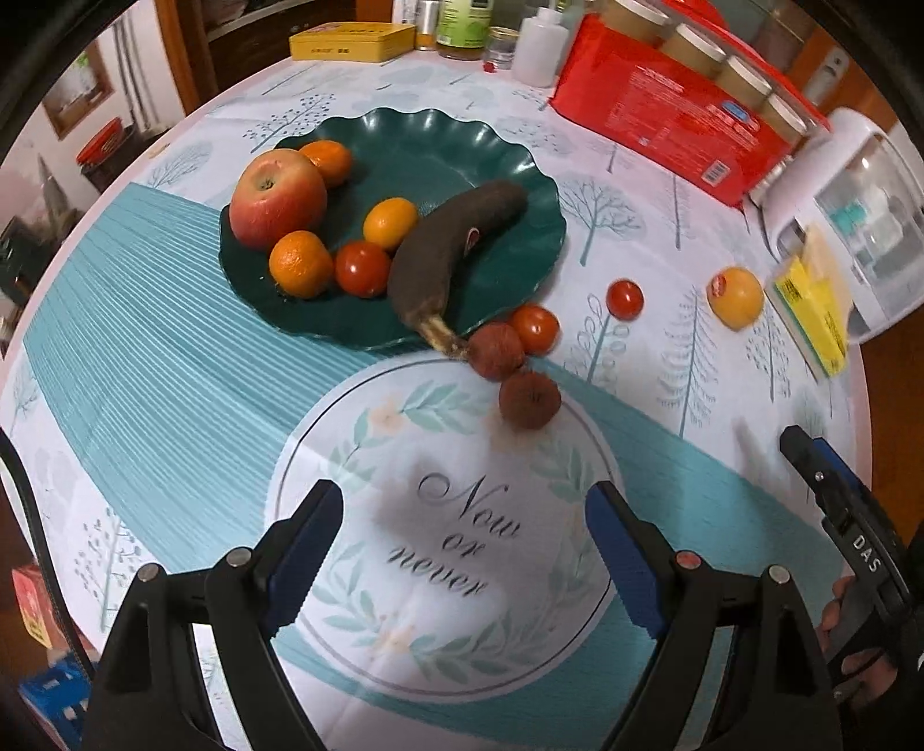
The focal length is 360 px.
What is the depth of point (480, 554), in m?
0.173
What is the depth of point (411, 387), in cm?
19.6
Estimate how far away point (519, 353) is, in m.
0.181
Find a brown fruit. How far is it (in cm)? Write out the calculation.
Position in the image: (531, 397)
Edges: (499, 396), (560, 404)
Apparent span = √((560 - 499)² + (404 - 396)²) = 62 px
Physical span ≈ 3.2 cm
Distance from the camera = focal length × physical span / apparent span = 360 × 3.2 / 62 = 18.6 cm
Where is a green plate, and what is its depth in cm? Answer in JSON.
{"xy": [425, 157], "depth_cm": 25.0}
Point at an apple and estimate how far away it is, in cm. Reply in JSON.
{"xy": [280, 194], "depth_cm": 16.1}
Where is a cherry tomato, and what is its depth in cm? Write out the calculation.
Position in the image: (537, 327)
Edges: (524, 304), (549, 350)
Apparent span = √((549 - 524)² + (350 - 304)²) = 52 px
Physical span ≈ 3.0 cm
Distance from the camera = focal length × physical span / apparent span = 360 × 3.0 / 52 = 20.8 cm
